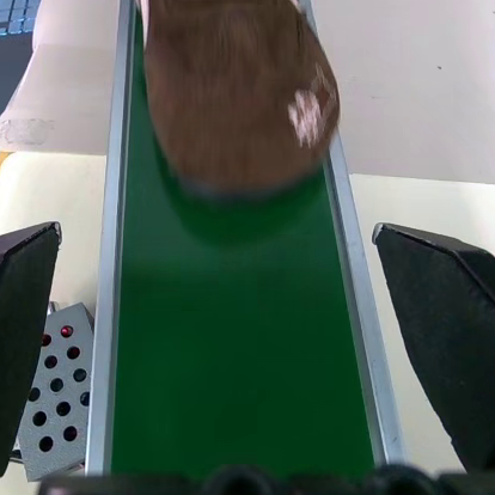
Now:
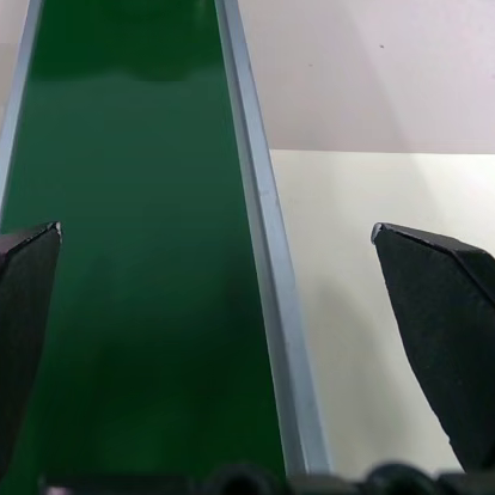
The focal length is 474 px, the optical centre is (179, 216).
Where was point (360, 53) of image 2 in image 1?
[420, 76]
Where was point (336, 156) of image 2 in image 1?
[397, 182]
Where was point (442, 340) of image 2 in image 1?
on the gripper
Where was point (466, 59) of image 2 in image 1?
out of view
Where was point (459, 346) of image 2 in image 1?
on the gripper
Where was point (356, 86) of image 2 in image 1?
[417, 112]
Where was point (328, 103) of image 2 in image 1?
[390, 129]
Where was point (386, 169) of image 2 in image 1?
[443, 198]
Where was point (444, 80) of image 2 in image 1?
out of view
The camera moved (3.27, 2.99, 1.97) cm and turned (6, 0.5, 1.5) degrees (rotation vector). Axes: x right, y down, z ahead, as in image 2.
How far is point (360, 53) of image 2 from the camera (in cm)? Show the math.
Same point in image 1: (420, 76)
Lens distortion: small
Corrected for the turn = (420, 76) rotated by (-6, -0.5, -1.5) degrees = (406, 123)
Shift in y = 123 - 53 = 70 px
Pixels from centre = 123 - 216 = -93 px
Depth = (focal length * move down - pixels from centre * move ahead) / shift = (474 * 2.99 - (-93) * 1.97) / 70 = (1417.26 - (-183.21)) / 70 = 1600.47 / 70 = 22.9 cm
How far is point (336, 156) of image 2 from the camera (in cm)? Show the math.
Same point in image 1: (397, 182)
Lens distortion: small
Corrected for the turn = (397, 182) rotated by (-6, -0.5, -1.5) degrees = (391, 226)
Shift in y = 226 - 156 = 70 px
Pixels from centre = 226 - 216 = 10 px
Depth = (focal length * move down - pixels from centre * move ahead) / shift = (474 * 2.99 - 10 * 1.97) / 70 = (1417.26 - 19.7) / 70 = 1397.56 / 70 = 20.0 cm
